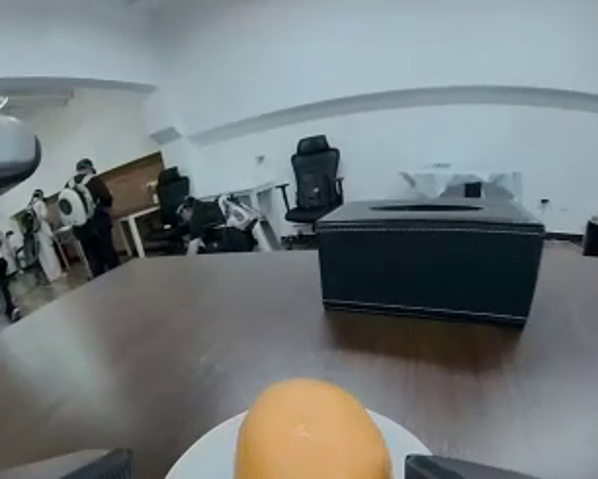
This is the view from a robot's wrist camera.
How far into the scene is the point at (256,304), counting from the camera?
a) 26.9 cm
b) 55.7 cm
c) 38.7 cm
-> c) 38.7 cm
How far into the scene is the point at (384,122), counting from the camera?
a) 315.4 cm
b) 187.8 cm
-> a) 315.4 cm
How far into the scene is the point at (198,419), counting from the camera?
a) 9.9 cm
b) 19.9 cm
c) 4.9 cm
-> b) 19.9 cm
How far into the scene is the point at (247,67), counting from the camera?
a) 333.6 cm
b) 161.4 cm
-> a) 333.6 cm
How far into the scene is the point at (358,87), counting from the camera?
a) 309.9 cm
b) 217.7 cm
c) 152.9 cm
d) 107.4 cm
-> a) 309.9 cm
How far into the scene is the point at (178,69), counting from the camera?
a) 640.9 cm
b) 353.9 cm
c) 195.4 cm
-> b) 353.9 cm
